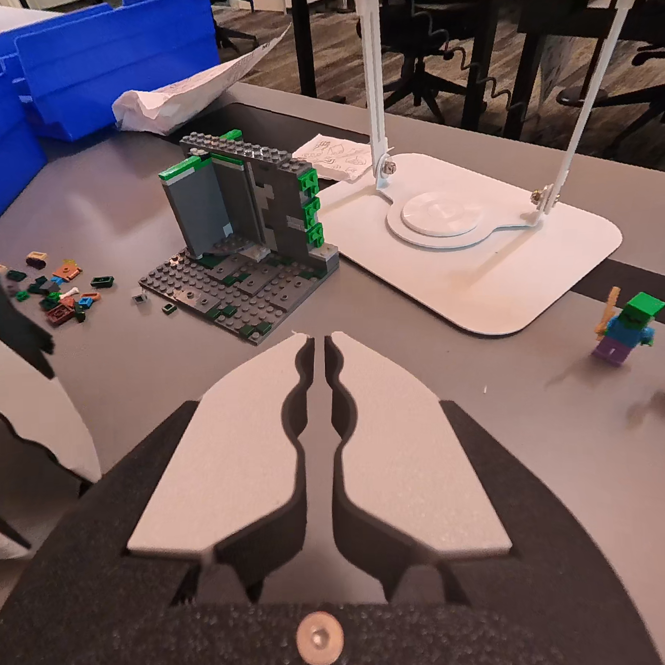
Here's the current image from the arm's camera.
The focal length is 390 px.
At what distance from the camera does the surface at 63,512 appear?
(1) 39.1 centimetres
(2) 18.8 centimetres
2
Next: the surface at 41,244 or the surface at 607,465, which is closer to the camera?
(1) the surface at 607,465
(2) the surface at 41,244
1
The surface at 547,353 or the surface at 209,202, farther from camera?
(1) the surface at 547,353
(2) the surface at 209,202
2
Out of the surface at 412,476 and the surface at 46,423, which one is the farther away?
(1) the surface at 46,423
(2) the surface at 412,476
1
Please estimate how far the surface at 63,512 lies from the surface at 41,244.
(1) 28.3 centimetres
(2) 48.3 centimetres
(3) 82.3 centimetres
1
